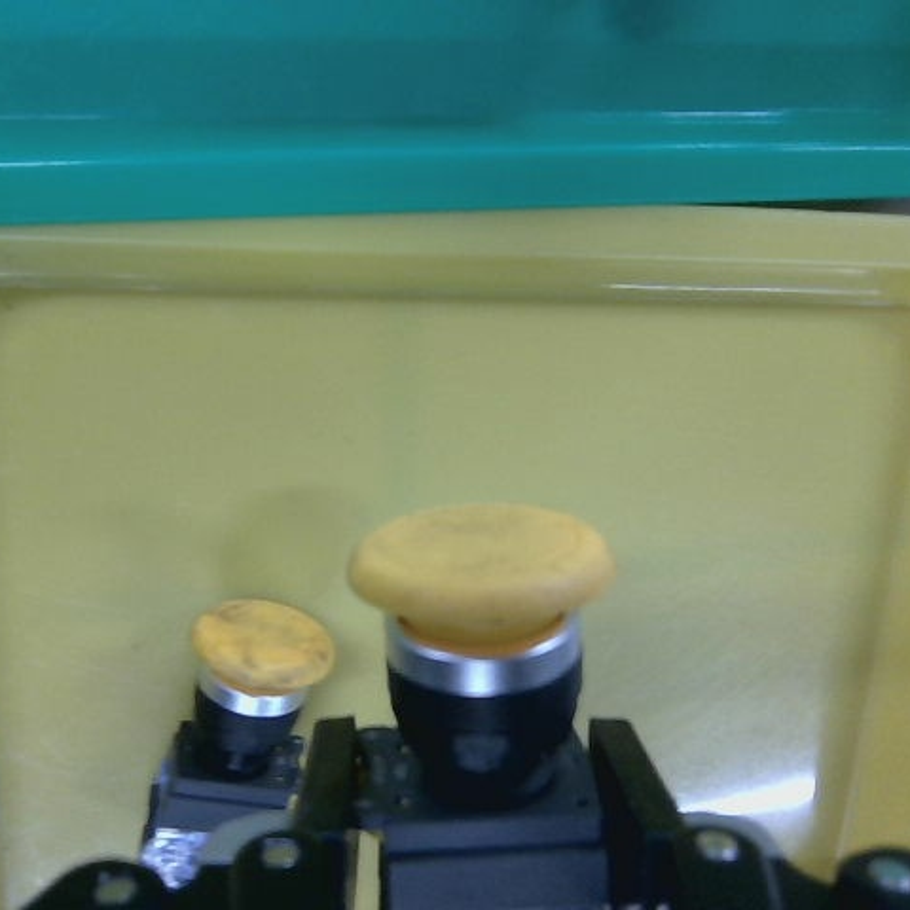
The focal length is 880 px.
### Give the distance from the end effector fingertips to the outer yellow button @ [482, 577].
Approx. 4.7cm.

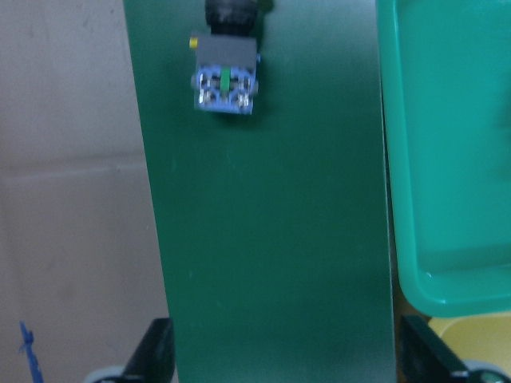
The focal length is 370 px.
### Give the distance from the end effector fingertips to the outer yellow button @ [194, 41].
Approx. 15.8cm.

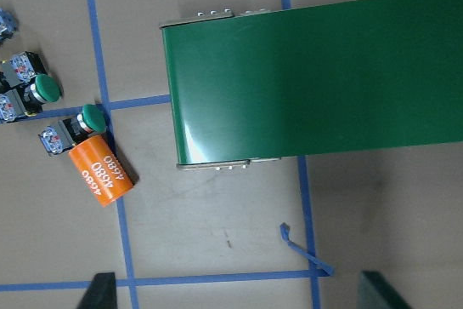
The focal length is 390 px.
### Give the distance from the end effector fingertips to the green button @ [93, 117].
Approx. 36.9cm.

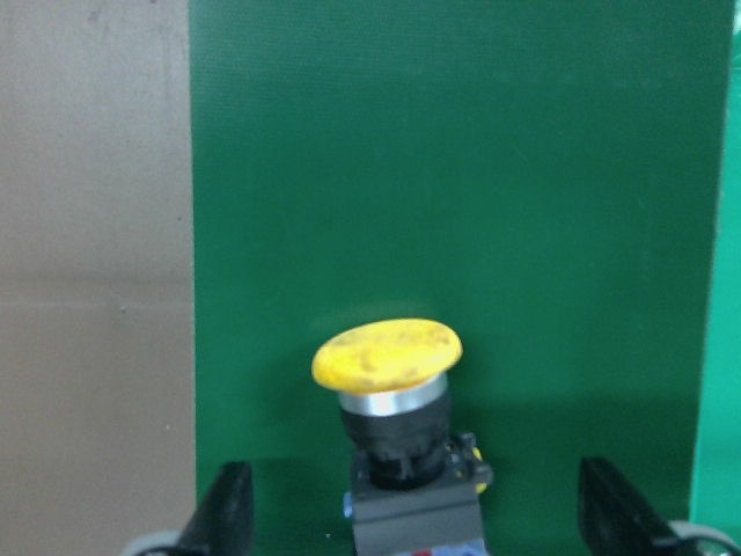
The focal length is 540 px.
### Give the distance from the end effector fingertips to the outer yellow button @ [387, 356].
Approx. 4.7cm.

